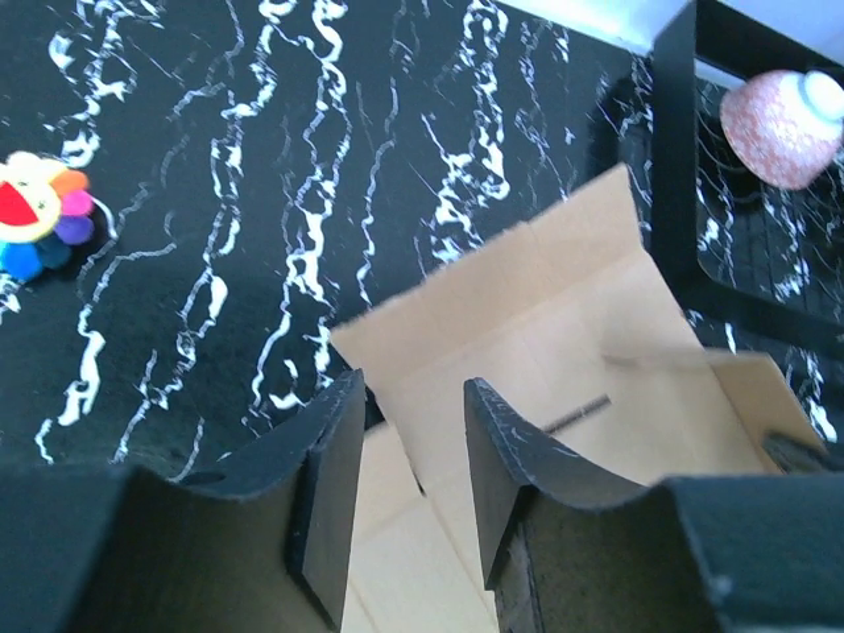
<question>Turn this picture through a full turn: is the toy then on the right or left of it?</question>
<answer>Left.</answer>
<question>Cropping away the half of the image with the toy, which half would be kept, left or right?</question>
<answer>Right.</answer>
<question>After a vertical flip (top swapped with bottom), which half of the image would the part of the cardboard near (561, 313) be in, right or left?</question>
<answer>Right.</answer>
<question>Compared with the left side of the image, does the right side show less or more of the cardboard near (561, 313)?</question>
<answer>More.</answer>
